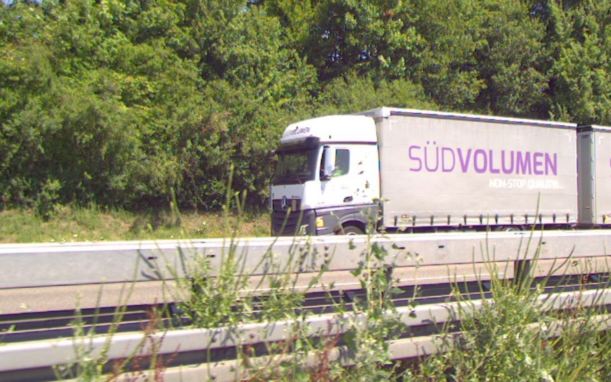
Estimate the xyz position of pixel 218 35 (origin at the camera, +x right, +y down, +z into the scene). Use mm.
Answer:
(-3814, -6613, 30006)

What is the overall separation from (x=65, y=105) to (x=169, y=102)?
3635mm

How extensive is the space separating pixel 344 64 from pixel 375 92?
342cm

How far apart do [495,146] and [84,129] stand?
46.6ft

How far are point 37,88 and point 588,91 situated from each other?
27.1m

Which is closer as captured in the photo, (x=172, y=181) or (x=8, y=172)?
(x=8, y=172)

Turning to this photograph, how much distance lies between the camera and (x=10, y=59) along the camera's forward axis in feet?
78.8

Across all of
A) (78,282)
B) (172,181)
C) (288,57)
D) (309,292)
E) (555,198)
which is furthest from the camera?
(288,57)

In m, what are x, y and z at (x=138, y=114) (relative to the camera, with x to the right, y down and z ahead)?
(-6.50, -2.87, 26.67)

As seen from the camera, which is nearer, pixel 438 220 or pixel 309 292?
pixel 309 292

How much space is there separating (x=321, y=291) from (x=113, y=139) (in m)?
22.7

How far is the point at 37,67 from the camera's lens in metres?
24.9

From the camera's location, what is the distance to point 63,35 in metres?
29.6

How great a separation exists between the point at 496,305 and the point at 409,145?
48.8ft

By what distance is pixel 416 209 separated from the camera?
18.9m

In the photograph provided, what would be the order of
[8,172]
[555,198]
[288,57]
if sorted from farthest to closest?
[288,57], [8,172], [555,198]

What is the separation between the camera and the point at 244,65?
30149 mm

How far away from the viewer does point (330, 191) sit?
18.8 metres

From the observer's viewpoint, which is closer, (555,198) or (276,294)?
(276,294)

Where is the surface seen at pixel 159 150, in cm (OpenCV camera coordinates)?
(-536, -141, 2504)

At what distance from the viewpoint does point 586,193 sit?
22.3 meters

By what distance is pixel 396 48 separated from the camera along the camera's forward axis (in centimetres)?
3585

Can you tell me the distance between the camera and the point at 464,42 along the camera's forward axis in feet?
111
